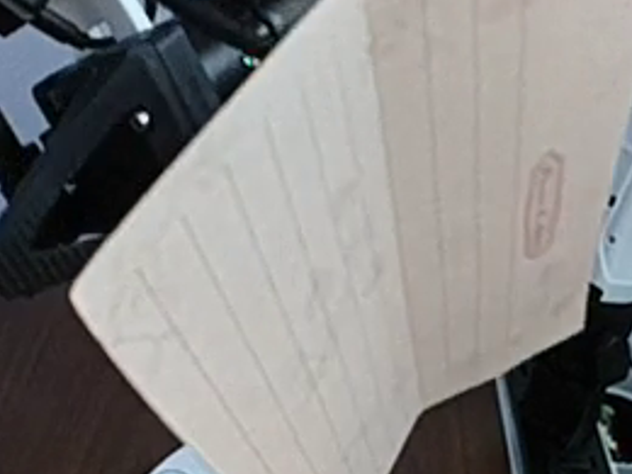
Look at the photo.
Between the point at (13, 66) and the point at (98, 96), the lens is nearest to the point at (98, 96).
Between the point at (159, 424) and the point at (1, 125), the lens is nearest to the point at (1, 125).
Between the point at (54, 339) and the point at (161, 108), the lens is nearest to the point at (161, 108).
In camera coordinates, the point at (229, 10) has a depth of 0.320 m.
